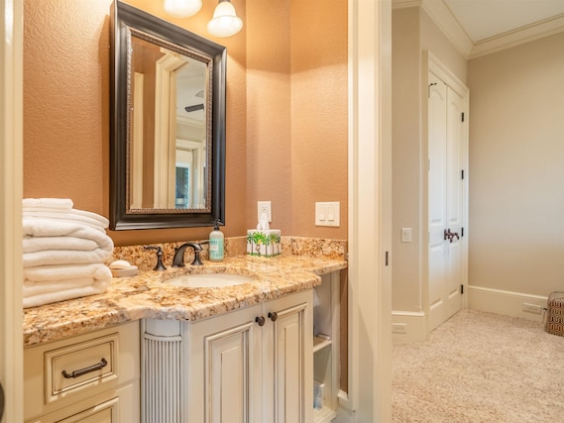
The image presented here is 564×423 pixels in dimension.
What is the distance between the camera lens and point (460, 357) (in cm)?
252

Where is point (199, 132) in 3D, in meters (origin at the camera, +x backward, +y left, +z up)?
(-1.58, 0.40, 0.38)

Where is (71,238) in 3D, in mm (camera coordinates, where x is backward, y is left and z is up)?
(-897, 590, -75)

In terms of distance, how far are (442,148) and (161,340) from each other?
3177 mm

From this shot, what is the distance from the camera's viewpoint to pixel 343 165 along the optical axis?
161 cm

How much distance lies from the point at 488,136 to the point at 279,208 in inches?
116

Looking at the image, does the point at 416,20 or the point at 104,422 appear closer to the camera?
the point at 104,422

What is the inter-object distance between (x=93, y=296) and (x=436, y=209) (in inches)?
117

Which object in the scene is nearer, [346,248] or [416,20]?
[346,248]

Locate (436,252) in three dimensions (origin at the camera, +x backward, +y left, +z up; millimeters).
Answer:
(-3105, -1428, -377)

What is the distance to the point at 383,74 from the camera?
4.97 ft

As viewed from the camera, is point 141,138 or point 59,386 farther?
point 141,138

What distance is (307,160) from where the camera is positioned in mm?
1761

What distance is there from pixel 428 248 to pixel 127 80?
103 inches

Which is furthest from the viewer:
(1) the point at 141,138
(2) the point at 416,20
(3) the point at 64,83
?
(2) the point at 416,20

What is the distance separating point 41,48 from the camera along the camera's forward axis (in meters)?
1.09

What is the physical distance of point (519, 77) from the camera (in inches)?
135

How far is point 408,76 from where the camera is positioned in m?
2.79

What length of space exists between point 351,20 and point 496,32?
274 cm

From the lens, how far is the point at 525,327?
10.4 feet

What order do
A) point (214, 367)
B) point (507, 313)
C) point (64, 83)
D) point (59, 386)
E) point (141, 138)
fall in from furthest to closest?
point (507, 313) → point (141, 138) → point (64, 83) → point (214, 367) → point (59, 386)

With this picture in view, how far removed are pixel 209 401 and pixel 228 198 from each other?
3.35 feet

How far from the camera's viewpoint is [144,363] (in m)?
0.90
